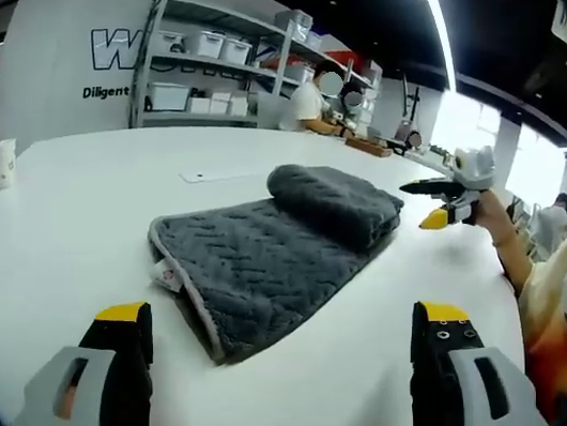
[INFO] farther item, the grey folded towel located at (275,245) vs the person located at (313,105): The person.
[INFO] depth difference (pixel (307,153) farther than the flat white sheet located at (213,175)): 38 cm.
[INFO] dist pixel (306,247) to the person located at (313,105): 152 cm.
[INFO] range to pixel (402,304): 20 cm.
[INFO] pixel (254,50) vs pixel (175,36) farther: Pixel (254,50).
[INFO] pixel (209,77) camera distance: 233 cm.
